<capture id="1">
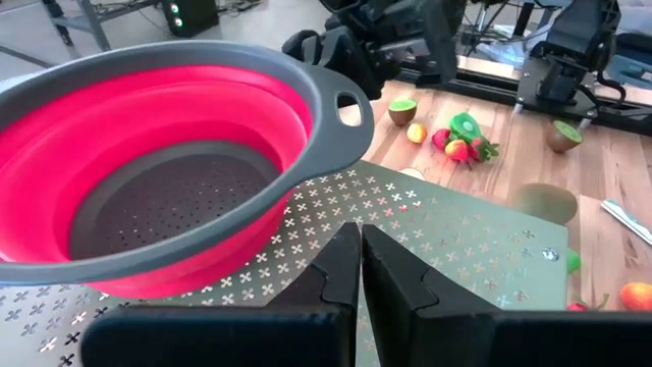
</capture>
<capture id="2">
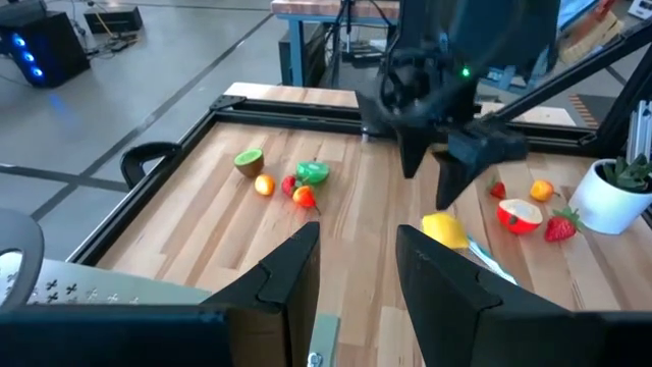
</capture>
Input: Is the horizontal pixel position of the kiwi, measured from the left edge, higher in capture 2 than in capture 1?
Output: no
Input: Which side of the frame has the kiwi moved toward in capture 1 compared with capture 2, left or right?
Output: right
